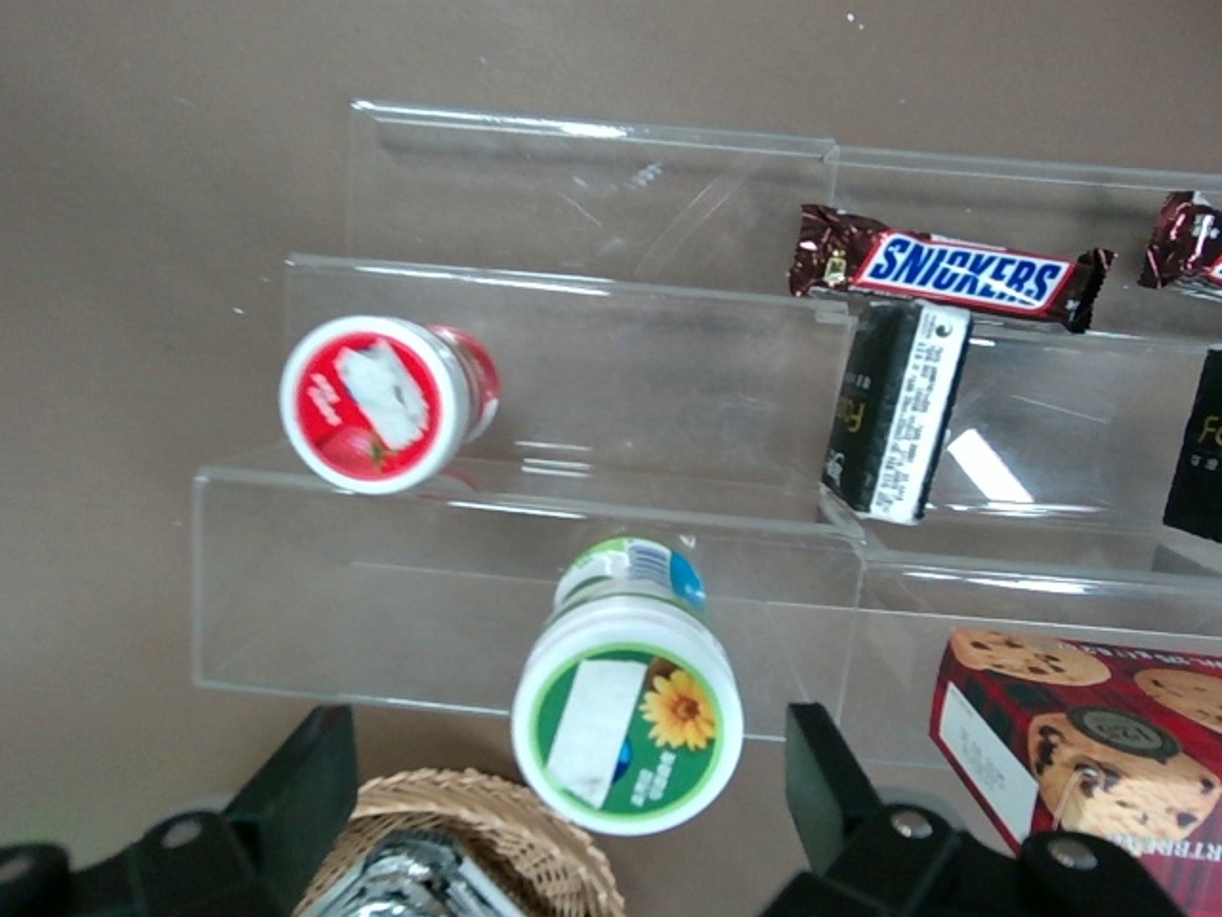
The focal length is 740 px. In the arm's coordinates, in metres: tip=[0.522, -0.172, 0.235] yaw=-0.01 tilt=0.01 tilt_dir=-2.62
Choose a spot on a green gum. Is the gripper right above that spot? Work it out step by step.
Green gum: pixel (629, 726)
Going straight down, the gripper lands at: (578, 680)
Gap right in the image ~ 0.011 m
Gap up in the image ~ -0.011 m
Image right, in the arm's axes = (cos(yaw), sin(yaw)) = (cos(-0.01), sin(-0.01)) = (1.000, -0.010)
Image up, in the arm's axes = (-sin(yaw), cos(yaw)) = (0.010, 1.000)
Move = gap right * image right + gap up * image up = 0.011 * (1.000, -0.010) + (-0.011) * (0.010, 1.000) = (0.011, -0.011) m
Target = tip + move = (0.522, -0.172) + (0.011, -0.011) = (0.533, -0.183) m
Distance to move = sqrt(0.011**2 + (-0.011)**2) = 0.016 m
Lined up (within 0.02 m)? 0.016 < 0.02, so yes
